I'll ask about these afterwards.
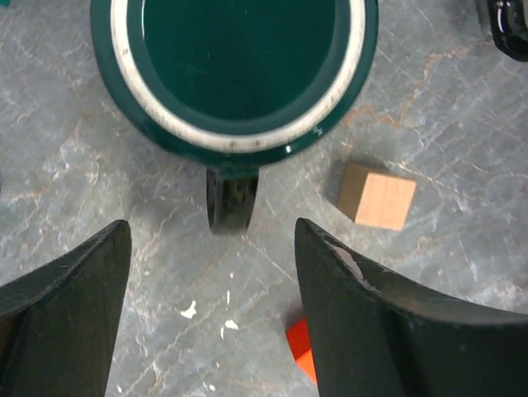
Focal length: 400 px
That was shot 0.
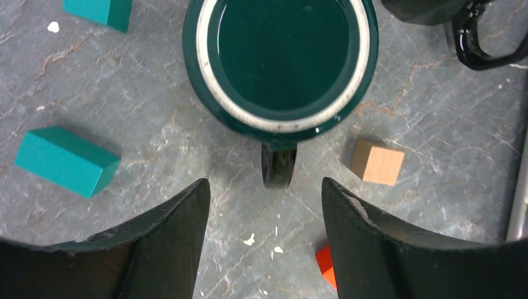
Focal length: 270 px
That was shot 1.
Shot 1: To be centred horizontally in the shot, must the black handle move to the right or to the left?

left

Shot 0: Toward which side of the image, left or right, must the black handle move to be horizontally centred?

left

